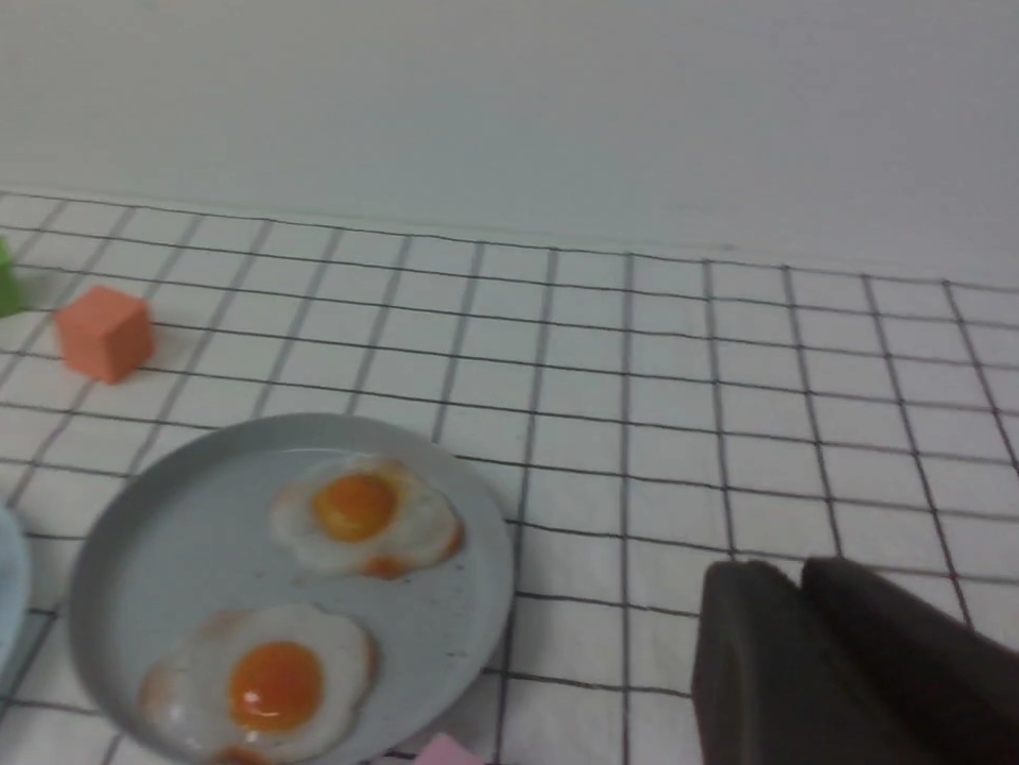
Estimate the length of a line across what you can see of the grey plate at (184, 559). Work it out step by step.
Actual span ≈ 18.8 cm
Opposite edges: (71, 589), (512, 589)
Apparent span = 512 - 71 = 441 px
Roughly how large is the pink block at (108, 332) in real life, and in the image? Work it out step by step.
Actual span ≈ 5.7 cm
Opposite edges: (64, 362), (147, 306)
Apparent span = √((147 - 64)² + (362 - 306)²) = 100 px
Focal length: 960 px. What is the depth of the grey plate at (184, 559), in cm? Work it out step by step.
Depth = focal length × actual span / apparent span = 960 × 18.8 / 441 = 40.9 cm
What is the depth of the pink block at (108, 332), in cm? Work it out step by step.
Depth = focal length × actual span / apparent span = 960 × 5.7 / 100 = 54.7 cm
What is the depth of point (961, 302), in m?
0.576
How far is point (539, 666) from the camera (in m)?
0.394
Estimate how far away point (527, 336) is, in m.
0.561
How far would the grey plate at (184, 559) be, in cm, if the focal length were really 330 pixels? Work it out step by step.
Depth = focal length × actual span / apparent span = 330 × 18.8 / 441 = 14.1 cm
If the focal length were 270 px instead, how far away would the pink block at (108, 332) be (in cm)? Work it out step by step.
Depth = focal length × actual span / apparent span = 270 × 5.7 / 100 = 15.4 cm
